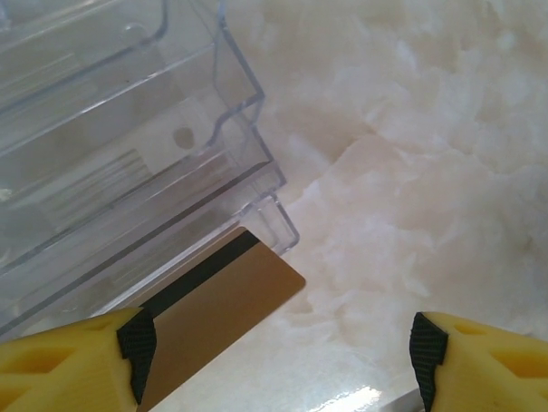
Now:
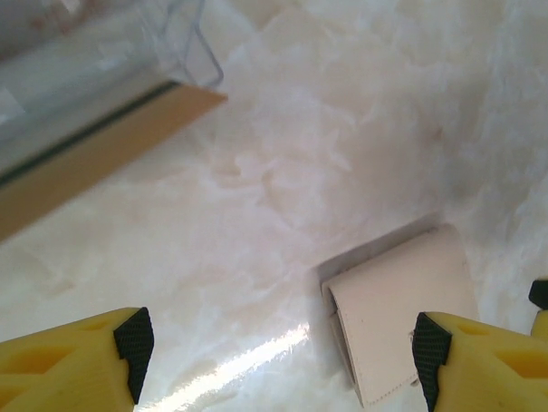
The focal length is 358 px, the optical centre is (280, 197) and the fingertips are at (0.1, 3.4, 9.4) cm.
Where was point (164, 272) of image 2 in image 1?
out of view
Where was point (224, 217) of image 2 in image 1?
[295, 356]
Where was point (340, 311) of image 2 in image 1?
out of view
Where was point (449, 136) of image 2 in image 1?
[541, 246]
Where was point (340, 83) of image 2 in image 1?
[416, 204]
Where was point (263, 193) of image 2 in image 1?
[335, 328]
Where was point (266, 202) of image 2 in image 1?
[339, 337]
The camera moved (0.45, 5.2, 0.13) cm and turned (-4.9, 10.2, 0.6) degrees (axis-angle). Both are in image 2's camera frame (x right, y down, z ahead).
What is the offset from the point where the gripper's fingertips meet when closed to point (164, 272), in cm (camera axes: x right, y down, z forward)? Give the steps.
Match in image 1: out of view, so can't triangulate
Depth ~ 16.1 cm
Right of the camera = (x - centre x) * depth / focal length = (164 - 280) * 16.1 / 358 = -5.2 cm
Down from the camera = (y - centre y) * depth / focal length = (272 - 197) * 16.1 / 358 = 3.4 cm
From the fingertips = (right, down, depth) - fingertips = (-5.2, 3.4, 16.1) - (0.1, 3.4, 9.4) = (-5.3, 0.0, 6.7) cm
Would closing now pinch that exact spot? no
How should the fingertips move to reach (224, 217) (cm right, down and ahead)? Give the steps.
Match in image 1: (295, 356)
Lens distortion: small
Without the rotation = (295, 356) rotated by (4.9, -10.2, -0.6) degrees = (233, 322)
Shift in y = 322 - 217 = 105 px
Pixels from centre = 322 - 197 = 125 px
Depth = (focal length * move down - pixels from centre * move ahead) / shift = (358 * 5.2 - 125 * 0.13) / 105 = (1861.6 - 16.25) / 105 = 1845.35 / 105 = 17.6 cm
Right of the camera = (x - centre x) * depth / focal length = (224 - 280) * 17.6 / 358 = -2.8 cm
Down from the camera = (y - centre y) * depth / focal length = (217 - 197) * 17.6 / 358 = 1.0 cm
From the fingertips = (right, down, depth) - fingertips = (-2.8, 1.0, 17.6) - (0.1, 3.4, 9.4) = (-2.9, -2.4, 8.2) cm
Would closing now pinch that exact spot? no
